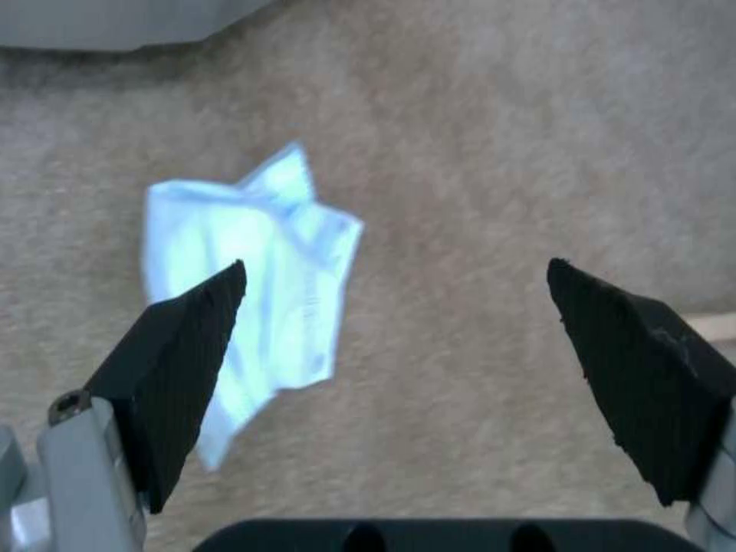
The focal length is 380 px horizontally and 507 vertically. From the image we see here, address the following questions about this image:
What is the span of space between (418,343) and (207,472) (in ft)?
0.401

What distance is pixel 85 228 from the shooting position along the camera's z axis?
199mm

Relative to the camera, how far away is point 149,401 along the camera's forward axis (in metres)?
0.077

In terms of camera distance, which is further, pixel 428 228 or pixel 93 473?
pixel 428 228

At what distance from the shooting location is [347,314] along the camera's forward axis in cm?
21.7

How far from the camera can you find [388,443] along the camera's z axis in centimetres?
20.3

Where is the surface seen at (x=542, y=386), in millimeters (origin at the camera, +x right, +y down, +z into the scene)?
(106, 50, 228)

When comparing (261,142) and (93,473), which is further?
(261,142)

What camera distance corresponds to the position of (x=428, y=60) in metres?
0.276

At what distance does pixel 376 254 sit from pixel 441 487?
105 mm

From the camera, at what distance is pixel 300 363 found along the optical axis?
0.185 meters

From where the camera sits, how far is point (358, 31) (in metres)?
0.270

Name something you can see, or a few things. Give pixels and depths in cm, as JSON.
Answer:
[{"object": "mask", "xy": [277, 245], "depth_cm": 18.1}]

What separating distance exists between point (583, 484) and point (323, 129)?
22.5 centimetres

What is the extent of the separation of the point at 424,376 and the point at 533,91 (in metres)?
0.191

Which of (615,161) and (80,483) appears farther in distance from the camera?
(615,161)

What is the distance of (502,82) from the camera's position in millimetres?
285

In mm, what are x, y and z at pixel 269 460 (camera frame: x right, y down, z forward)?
(-50, 70, 189)
